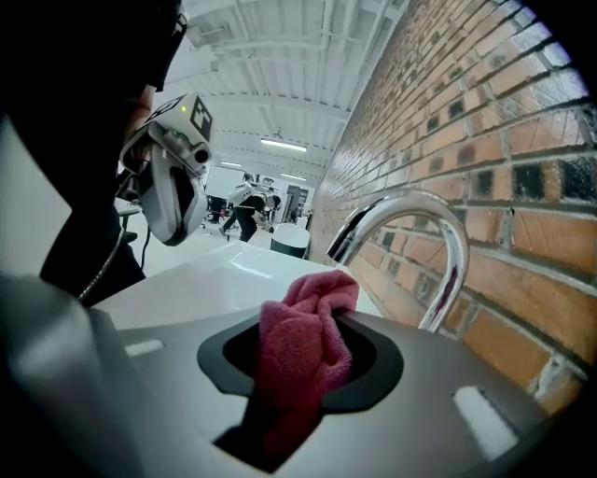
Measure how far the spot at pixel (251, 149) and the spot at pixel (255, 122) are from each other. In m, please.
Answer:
1.098m
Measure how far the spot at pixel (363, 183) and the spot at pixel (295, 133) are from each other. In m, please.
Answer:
3.453m
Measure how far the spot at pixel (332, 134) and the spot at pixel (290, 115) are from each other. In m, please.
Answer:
1.046m
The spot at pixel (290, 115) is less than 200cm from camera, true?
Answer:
no
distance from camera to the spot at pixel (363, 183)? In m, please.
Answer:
0.640m
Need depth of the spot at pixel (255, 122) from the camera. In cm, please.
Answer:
288.0cm
